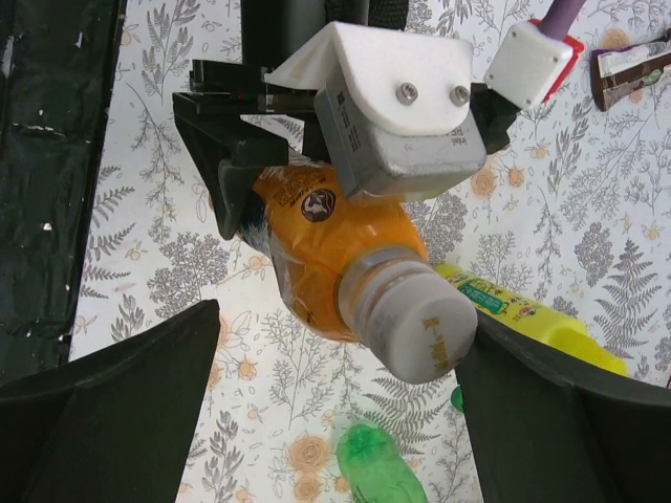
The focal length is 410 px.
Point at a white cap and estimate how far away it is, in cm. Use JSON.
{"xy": [421, 326], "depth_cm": 10.8}
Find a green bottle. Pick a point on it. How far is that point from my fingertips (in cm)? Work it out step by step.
Where the fingertips would meet: at (332, 309), depth ≈ 14.9 cm
Green bottle: at (377, 463), depth ≈ 37.2 cm
Forward = object depth − fingertip depth = 37.2 − 14.9 = 22.3 cm
Right of the fingertips ≈ 4.0 cm
Down from the fingertips ≈ 17.0 cm
Total distance = √(forward² + right² + down²) = √(22.3² + 4.0² + 17.0²) = 28.3 cm
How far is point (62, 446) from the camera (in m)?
0.065
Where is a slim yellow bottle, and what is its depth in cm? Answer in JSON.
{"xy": [524, 314], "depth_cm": 29.0}
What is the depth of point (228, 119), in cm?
17.6
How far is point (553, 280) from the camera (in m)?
0.465
